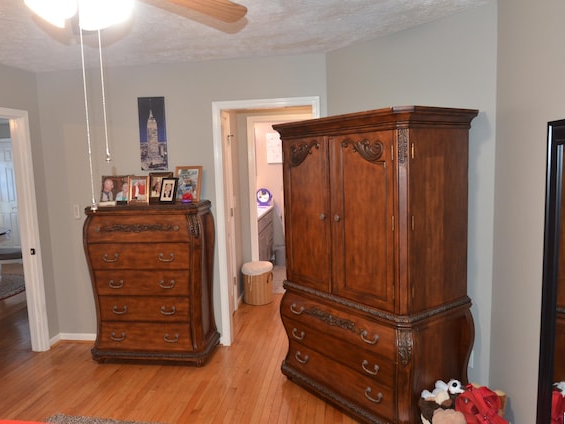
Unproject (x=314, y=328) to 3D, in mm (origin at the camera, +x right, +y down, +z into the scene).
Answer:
(210, 768, 2895)

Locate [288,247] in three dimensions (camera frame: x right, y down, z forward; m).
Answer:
(0.04, 0.25, 3.08)

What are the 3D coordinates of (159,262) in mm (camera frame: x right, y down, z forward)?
(-958, 393, 3394)

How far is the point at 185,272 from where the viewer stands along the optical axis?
3.38m

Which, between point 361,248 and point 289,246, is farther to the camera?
point 289,246

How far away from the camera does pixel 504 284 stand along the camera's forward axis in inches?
95.7

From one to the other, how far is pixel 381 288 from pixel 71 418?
7.03 ft

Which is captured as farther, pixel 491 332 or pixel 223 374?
pixel 223 374

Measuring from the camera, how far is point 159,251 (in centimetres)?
339

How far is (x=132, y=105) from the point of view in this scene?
3.68 metres

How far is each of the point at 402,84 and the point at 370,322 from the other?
158 cm

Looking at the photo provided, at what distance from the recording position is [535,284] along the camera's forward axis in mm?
2044

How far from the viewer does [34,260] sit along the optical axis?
147 inches

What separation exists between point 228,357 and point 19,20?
2.78 m

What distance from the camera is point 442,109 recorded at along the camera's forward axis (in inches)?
89.9

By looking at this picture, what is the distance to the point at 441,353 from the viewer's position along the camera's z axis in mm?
2520

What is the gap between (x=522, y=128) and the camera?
2.15 meters

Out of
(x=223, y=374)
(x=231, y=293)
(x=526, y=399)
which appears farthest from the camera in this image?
(x=231, y=293)

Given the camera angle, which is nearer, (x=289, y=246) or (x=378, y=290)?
(x=378, y=290)

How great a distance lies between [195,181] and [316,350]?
65.9 inches

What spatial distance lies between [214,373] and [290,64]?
8.17 feet

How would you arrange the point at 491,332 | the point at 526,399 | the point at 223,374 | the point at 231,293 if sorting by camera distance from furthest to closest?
the point at 231,293 > the point at 223,374 > the point at 491,332 > the point at 526,399

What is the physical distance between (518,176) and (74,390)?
10.6 ft
